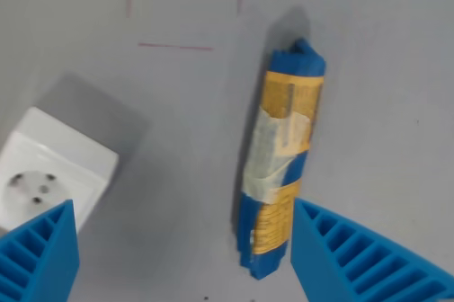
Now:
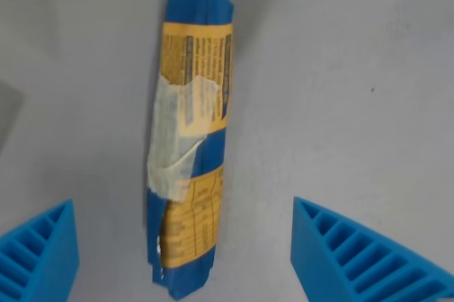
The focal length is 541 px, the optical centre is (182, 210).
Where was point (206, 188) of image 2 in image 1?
[288, 194]
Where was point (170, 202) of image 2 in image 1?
[263, 204]
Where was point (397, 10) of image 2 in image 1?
[440, 64]
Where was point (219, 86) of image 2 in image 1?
[309, 120]
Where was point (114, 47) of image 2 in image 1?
[224, 86]
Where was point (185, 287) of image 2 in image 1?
[265, 270]
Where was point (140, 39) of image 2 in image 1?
[244, 80]
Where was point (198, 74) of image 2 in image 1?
[295, 111]
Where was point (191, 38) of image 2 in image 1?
[292, 85]
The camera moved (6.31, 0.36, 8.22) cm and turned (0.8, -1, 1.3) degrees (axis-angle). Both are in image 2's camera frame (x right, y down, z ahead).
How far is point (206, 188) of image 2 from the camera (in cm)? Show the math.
In image 1: (288, 194)
Lens distortion: small
Corrected for the turn = (288, 194) rotated by (-0.8, 1, -1.3) degrees = (297, 199)
Disparity in x = 297 - 206 = 91 px
Pixels from centre = 297 - 182 = 115 px
Depth = (focal length · move right - pixels from centre · move ahead) / disparity = (541 · 6.31 - 115 · 8.22) / 91 = (3413.71 - 945.3) / 91 = 2468.41 / 91 = 27.1 cm
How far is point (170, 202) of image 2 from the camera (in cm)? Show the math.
In image 1: (263, 204)
Lens distortion: small
Corrected for the turn = (263, 204) rotated by (-0.8, 1, -1.3) degrees = (273, 210)
Disparity in x = 273 - 170 = 103 px
Pixels from centre = 273 - 182 = 91 px
Depth = (focal length · move right - pixels from centre · move ahead) / disparity = (541 · 6.31 - 91 · 8.22) / 103 = (3413.71 - 748.02) / 103 = 2665.69 / 103 = 25.9 cm
